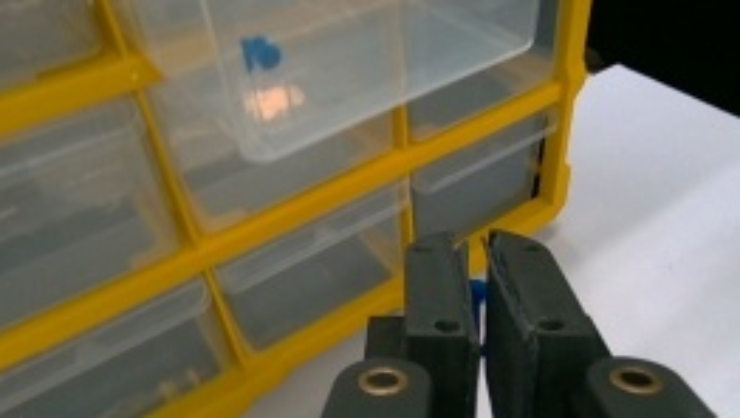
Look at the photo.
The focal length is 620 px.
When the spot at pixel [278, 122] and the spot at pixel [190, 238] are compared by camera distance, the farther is the spot at pixel [190, 238].
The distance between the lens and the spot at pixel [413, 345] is 0.079 metres.
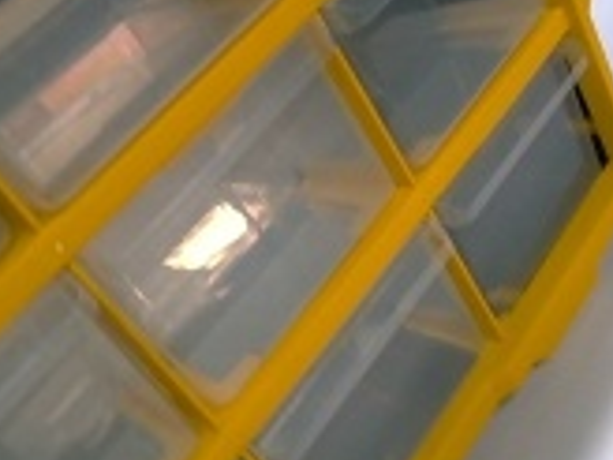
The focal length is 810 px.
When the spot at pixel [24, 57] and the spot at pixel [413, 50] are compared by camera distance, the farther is the spot at pixel [413, 50].
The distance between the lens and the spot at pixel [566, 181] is 0.401 metres.
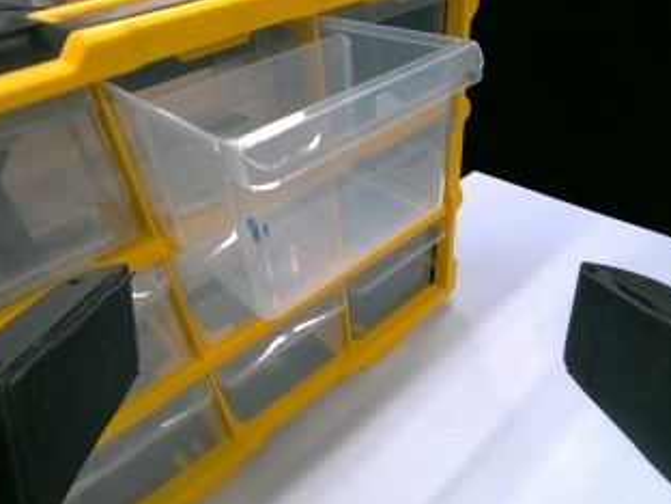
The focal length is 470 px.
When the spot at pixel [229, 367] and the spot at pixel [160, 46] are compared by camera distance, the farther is the spot at pixel [229, 367].
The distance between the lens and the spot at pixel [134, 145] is 0.198 metres.
